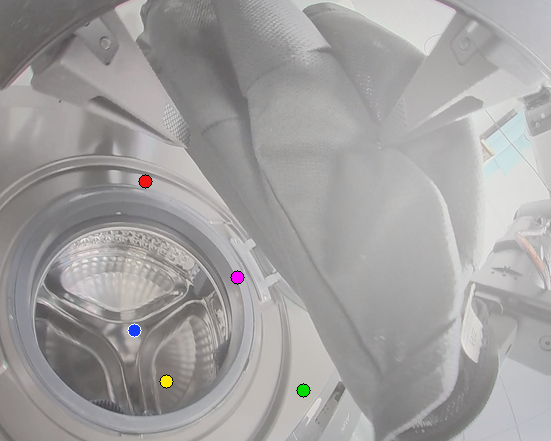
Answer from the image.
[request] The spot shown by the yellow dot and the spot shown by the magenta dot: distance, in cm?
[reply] roughly 33 cm
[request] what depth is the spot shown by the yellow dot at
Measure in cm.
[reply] roughly 36 cm
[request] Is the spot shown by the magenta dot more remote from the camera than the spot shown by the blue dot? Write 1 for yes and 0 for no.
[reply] 0
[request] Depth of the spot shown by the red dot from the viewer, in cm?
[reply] roughly 32 cm
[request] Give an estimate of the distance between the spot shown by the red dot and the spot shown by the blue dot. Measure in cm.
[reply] roughly 35 cm
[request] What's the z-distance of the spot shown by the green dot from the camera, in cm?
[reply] roughly 26 cm
